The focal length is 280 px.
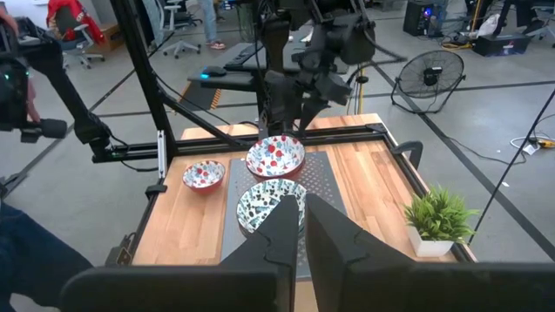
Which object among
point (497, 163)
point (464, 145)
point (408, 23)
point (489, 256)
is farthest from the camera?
point (408, 23)

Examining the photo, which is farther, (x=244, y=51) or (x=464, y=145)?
(x=464, y=145)

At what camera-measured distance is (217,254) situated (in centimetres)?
64.8

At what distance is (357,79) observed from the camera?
4.944ft

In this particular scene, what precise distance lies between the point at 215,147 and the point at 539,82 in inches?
152.62

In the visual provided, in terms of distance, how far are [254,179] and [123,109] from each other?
3.185 metres

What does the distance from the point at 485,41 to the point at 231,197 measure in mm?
4558

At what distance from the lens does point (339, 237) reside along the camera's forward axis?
71mm

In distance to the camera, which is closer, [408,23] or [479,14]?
[479,14]

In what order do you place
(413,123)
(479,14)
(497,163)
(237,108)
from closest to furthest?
(497,163) < (413,123) < (237,108) < (479,14)

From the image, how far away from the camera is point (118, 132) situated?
2.791 meters

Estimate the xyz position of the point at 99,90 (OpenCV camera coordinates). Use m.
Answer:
(-2.313, -0.856, 3.636)

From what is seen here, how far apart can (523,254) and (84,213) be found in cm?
273.0

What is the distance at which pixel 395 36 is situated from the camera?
4775mm

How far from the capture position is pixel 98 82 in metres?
3.871

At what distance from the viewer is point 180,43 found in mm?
4543

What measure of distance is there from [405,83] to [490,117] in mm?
830

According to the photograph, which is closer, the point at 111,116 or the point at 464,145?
the point at 464,145

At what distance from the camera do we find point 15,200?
2091 mm

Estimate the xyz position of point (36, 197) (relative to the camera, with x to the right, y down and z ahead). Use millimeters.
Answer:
(-1830, 314, 2104)

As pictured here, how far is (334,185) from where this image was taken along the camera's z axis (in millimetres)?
602

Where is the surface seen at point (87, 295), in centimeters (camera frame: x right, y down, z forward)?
(-2.4, 1.8, 3.6)

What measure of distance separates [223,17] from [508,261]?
15.955 feet
